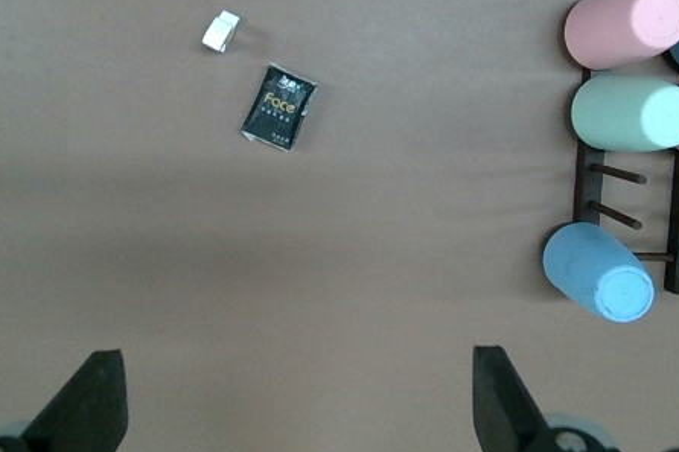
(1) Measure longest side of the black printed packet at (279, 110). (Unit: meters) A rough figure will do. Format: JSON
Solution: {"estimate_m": 0.07}
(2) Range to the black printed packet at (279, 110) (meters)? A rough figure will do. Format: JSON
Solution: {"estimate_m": 0.60}
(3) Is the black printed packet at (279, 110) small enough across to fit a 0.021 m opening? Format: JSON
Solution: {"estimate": false}
